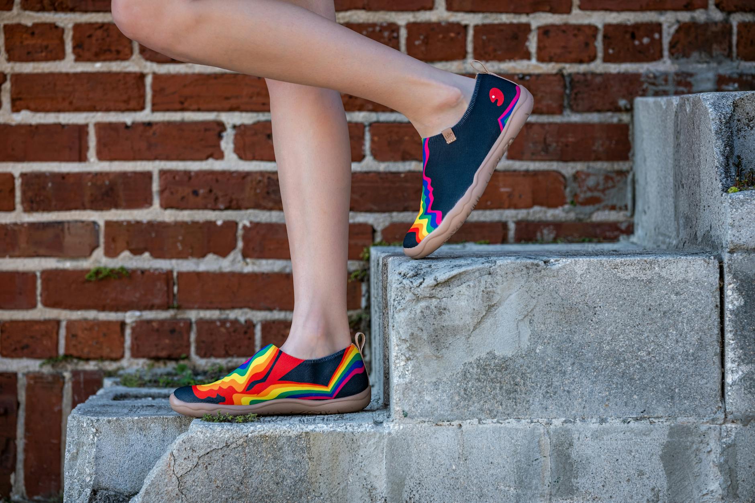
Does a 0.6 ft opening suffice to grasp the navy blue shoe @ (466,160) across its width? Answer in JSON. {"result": true}
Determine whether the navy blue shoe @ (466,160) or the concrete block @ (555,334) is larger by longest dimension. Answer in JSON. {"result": "concrete block"}
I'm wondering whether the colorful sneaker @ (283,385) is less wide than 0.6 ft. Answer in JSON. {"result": true}
